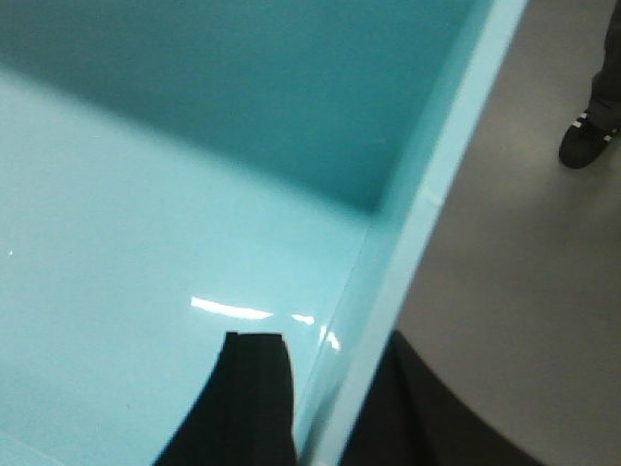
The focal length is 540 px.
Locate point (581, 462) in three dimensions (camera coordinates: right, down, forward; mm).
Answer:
(576, 488, 1167)

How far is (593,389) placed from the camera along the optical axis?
118.0 centimetres

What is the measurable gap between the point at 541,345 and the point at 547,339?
0.020 meters

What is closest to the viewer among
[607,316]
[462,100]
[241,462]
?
[241,462]

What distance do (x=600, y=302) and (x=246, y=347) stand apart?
4.170 ft

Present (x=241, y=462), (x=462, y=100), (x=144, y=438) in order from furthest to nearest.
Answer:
(x=144, y=438), (x=462, y=100), (x=241, y=462)

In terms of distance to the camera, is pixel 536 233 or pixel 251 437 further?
pixel 536 233

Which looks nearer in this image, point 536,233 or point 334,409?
point 334,409

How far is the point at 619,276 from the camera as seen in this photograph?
119.7 cm

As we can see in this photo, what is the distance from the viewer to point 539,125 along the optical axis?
1290 millimetres

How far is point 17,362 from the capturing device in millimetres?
200

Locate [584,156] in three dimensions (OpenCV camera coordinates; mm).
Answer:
(621, -175, 1229)

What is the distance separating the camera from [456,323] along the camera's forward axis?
1217mm

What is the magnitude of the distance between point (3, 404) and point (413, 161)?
0.171m

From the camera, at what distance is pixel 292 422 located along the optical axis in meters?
0.085

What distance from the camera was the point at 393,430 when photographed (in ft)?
0.279

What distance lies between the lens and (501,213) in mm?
1255

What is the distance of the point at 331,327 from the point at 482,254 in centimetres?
112.1

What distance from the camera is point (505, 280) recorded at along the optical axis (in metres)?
1.222

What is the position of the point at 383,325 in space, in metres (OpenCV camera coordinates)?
(0.013, 0.016, 0.095)

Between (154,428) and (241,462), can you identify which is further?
(154,428)

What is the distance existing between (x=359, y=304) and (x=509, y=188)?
4.054ft

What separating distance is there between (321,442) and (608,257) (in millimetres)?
1297
